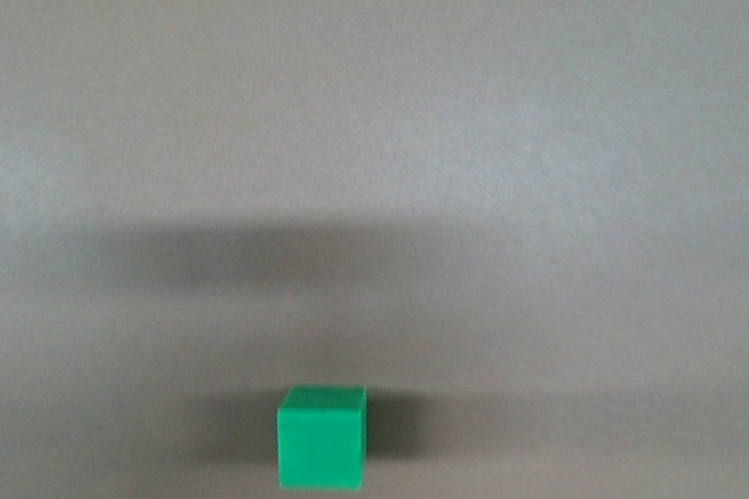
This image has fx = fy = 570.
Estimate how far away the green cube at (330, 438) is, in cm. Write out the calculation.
Real span ≈ 3.7 cm
Edge pixels: (276, 438), (367, 438)
Span in pixels = 367 − 276 = 91 px
Distance = focal length × real span ÷ span in pixels = 570 × 3.7 ÷ 91 = 23.2 cm
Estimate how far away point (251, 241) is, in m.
0.254
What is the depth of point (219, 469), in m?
0.275
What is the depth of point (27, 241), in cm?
25.5
